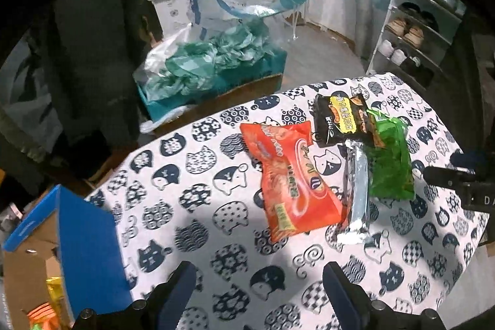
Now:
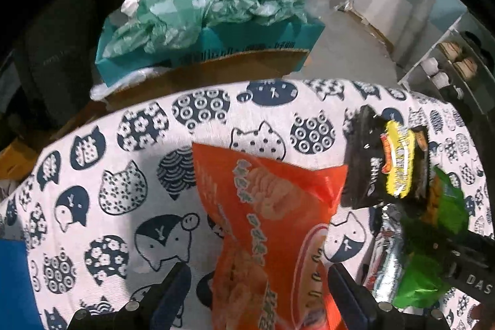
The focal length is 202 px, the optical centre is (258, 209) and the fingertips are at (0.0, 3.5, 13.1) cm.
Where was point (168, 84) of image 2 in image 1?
[196, 115]
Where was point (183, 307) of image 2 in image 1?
[247, 212]
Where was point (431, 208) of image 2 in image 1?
[374, 133]
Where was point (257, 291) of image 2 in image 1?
[285, 174]
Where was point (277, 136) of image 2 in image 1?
[275, 122]
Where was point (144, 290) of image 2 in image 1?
[222, 207]
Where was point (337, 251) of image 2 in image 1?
[325, 169]
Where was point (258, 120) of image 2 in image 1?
[264, 116]
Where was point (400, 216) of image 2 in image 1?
[357, 144]
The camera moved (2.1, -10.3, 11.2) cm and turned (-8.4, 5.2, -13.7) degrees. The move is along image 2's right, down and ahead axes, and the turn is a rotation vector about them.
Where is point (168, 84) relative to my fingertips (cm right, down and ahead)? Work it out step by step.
In image 1: (196, 115)
Lens distortion: too large to triangulate
Depth ≈ 22.4 cm
Right of the camera ≈ -12.7 cm
Down from the camera ≈ -17.6 cm
From the fingertips = (right, down, depth) − fingertips = (-12.7, -17.6, 22.4) − (0.0, 3.5, 13.1) = (-12.7, -21.1, 9.3) cm
Would the fingertips close on that exact spot? no
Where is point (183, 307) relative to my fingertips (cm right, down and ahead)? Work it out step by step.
In image 1: (247, 212)
Lens distortion: too large to triangulate
Depth ≈ 11.9 cm
Right of the camera ≈ -5.1 cm
Down from the camera ≈ 6.7 cm
From the fingertips = (right, down, depth) − fingertips = (-5.1, 6.7, 11.9) − (0.0, 3.5, 13.1) = (-5.1, 3.2, -1.2) cm
Would the fingertips close on that exact spot? no
